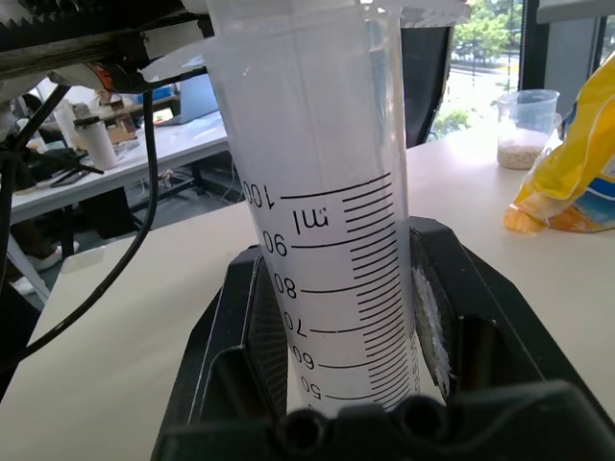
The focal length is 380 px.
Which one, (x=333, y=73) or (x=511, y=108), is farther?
(x=511, y=108)

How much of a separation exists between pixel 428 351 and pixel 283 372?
3.0 centimetres

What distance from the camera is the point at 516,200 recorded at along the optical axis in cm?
36.4

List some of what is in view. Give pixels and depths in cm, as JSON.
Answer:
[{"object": "syringe", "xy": [332, 221], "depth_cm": 7.0}]

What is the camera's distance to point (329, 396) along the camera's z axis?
0.088 metres

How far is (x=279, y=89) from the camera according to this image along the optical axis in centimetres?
6.5

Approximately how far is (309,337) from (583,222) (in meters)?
0.347

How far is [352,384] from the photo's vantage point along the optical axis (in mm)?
85

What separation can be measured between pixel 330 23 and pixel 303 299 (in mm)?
51

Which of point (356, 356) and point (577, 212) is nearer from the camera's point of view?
point (356, 356)

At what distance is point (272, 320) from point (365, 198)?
0.031 metres

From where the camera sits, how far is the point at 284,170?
6.8 cm

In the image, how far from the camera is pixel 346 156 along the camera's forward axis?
0.217 ft

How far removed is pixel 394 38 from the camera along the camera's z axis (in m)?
0.068

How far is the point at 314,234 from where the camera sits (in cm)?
7.1

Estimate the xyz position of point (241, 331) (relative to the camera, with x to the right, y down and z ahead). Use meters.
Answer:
(-0.010, 0.017, 0.063)

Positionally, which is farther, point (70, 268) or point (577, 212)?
point (70, 268)

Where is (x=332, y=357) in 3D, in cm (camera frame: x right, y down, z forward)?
(0.6, 2.8, 8.3)
